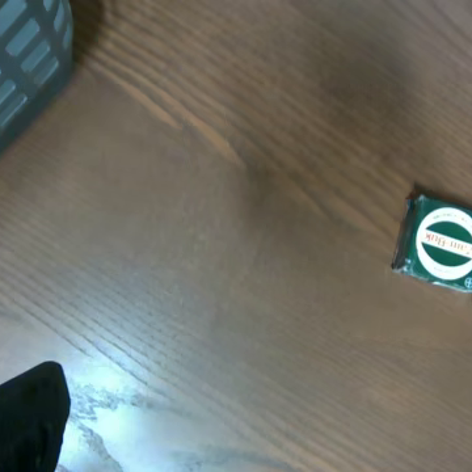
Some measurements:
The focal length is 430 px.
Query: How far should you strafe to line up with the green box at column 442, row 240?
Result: About 13.4cm to the right, I think.
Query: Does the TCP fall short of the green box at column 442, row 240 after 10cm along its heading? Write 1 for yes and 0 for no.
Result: 1
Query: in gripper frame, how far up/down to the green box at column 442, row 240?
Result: You'd move 7.6cm down.
